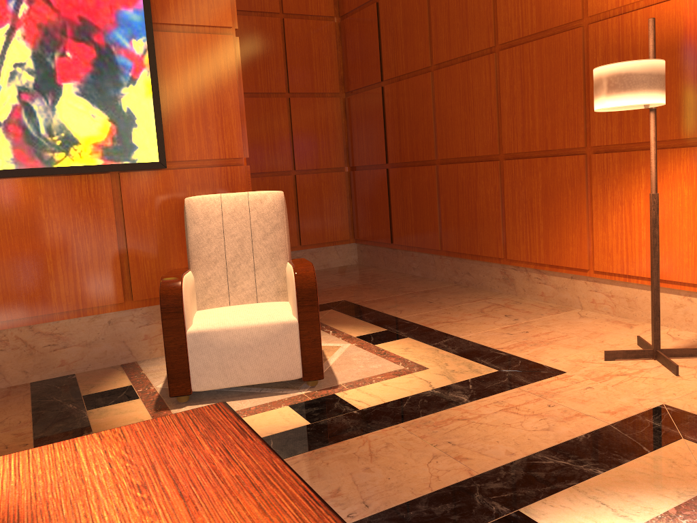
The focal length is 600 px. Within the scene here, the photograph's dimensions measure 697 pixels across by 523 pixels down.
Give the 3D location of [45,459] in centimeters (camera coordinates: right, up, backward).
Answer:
(-57, -42, -114)

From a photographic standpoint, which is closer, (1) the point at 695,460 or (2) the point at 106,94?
(1) the point at 695,460

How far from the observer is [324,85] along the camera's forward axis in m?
6.44

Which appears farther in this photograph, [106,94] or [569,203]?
[569,203]

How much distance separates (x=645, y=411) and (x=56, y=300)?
298 cm

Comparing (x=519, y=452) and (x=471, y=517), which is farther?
(x=519, y=452)

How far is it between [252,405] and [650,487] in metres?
1.65

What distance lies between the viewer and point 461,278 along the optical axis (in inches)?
205

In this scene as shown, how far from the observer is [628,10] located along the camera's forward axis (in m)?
3.53

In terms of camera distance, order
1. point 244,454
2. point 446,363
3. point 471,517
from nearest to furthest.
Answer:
point 244,454 < point 471,517 < point 446,363

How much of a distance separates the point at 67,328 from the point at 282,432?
1.65 meters

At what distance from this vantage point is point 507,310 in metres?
4.21

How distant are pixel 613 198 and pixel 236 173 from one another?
7.71 ft

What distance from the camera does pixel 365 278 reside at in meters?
5.88

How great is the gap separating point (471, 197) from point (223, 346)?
274 centimetres

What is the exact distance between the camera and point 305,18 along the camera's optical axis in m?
6.32

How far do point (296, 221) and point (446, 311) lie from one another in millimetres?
2538

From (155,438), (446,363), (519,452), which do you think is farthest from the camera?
(446,363)

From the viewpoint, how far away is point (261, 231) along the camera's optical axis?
3259mm

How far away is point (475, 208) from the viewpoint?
16.0 feet

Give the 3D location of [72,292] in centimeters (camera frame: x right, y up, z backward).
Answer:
(-155, -31, -338)

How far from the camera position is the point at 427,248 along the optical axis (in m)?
5.52

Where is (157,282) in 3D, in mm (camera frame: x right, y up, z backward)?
(-1139, -272, -3597)
